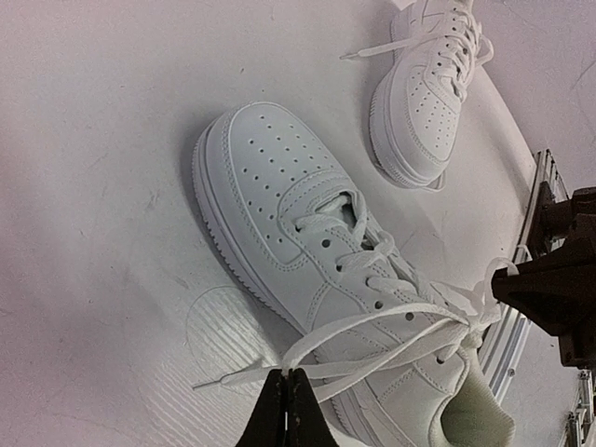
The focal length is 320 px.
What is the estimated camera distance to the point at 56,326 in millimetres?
144

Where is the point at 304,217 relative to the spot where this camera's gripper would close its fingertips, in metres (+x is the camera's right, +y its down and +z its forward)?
(0.007, -0.052, 0.059)

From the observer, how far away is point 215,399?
0.580 feet

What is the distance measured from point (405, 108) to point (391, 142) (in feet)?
0.108

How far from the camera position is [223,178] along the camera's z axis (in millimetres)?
165

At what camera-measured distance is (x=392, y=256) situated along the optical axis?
0.508 feet

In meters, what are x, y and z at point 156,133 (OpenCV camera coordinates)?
(-0.090, -0.057, 0.197)

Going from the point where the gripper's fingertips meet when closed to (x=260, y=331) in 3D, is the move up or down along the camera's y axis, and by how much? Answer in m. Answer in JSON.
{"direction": "down", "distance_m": 0.024}

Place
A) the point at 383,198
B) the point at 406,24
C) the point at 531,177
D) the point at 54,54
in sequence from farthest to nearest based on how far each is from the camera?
the point at 531,177 → the point at 406,24 → the point at 383,198 → the point at 54,54

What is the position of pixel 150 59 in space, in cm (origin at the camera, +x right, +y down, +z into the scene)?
(-10.6, -12.0, 20.4)

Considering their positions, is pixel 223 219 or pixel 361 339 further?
pixel 223 219

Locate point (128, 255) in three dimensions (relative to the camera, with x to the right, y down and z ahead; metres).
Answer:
(-0.097, 0.023, 0.174)

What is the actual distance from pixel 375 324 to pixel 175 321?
11.7 centimetres

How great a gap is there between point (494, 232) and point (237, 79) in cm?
36.3

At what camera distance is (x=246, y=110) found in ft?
0.564

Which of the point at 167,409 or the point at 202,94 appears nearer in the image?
the point at 167,409

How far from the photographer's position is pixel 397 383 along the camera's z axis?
135 mm

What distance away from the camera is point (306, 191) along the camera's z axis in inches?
6.24

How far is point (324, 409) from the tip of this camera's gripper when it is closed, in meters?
0.147

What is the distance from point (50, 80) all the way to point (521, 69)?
0.697 metres

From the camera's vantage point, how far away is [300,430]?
6.0cm

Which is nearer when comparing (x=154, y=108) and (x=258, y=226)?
(x=258, y=226)

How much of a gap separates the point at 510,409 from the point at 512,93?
555 millimetres

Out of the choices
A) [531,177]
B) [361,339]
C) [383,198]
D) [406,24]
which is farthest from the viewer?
[531,177]

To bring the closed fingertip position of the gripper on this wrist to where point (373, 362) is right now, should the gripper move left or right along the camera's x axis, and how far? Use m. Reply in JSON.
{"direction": "right", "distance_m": 0.039}

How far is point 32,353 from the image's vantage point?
133 millimetres

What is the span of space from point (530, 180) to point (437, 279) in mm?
376
